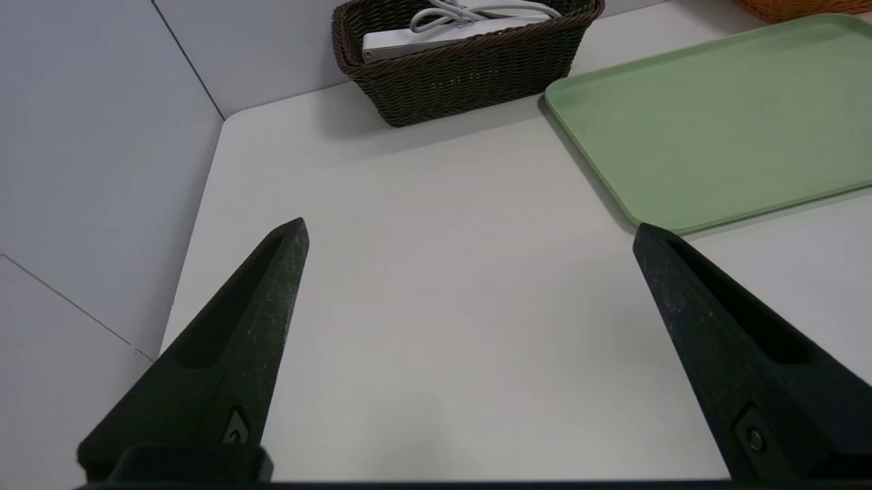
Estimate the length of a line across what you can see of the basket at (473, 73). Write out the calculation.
True size ≈ 26.5 cm
Opposite edges: (337, 63), (571, 63)
Apparent size = 571 - 337 = 234 px
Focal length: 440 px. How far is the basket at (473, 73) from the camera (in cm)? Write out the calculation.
Distance from the camera = focal length · true size / apparent size = 440 · 26.5 / 234 = 49.8 cm
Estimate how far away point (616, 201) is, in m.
0.399
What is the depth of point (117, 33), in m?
0.442
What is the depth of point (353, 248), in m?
0.417
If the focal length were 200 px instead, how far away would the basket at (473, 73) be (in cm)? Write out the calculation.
Distance from the camera = focal length · true size / apparent size = 200 · 26.5 / 234 = 22.6 cm
